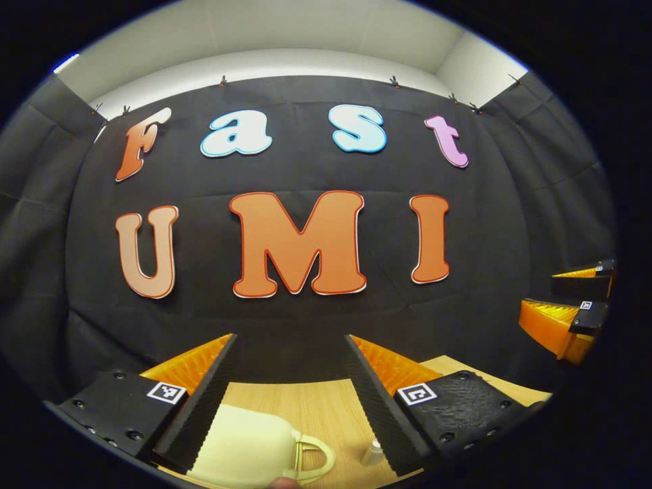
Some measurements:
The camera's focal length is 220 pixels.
How much larger is the depth of the point at [446, 299] than that of the point at [198, 119], in metres? Answer in JSON.
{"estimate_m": 0.161}
Based on this photo, what's the distance between the point at [331, 110] and the light wooden desk seen at [320, 407], in metres? Answer in JSON.
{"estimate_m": 1.098}
I need the depth offset of the point at [331, 110] relative to the light wooden desk seen at [320, 407], please. (Unit: metres) Answer in JSON.
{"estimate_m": 0.156}
What is the depth value of the point at [355, 185], in metres? Answer in JSON.
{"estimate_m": 0.624}
The point at [216, 102] and the point at [377, 356]: which of them is farther from the lens? Answer in JSON.
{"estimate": "point at [216, 102]"}
Where along the depth axis is the point at [457, 326], counting from the camera, in metres? Answer in JSON.
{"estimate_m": 0.730}
